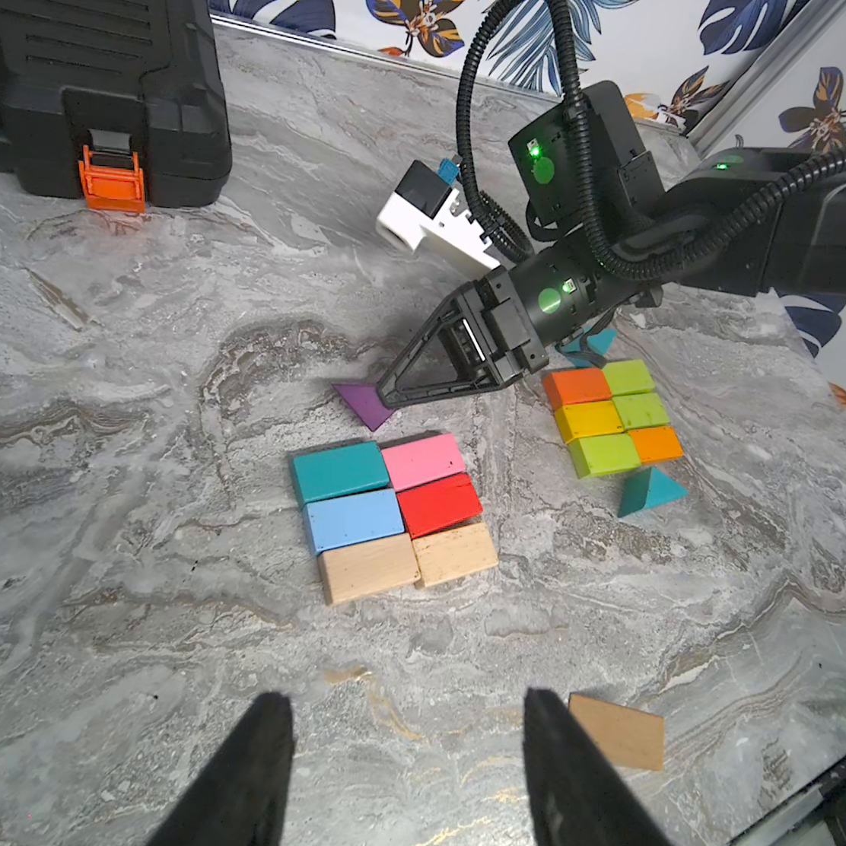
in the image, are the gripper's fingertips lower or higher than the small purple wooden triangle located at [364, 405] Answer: lower
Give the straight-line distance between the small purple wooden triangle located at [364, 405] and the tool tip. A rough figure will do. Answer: 11 inches
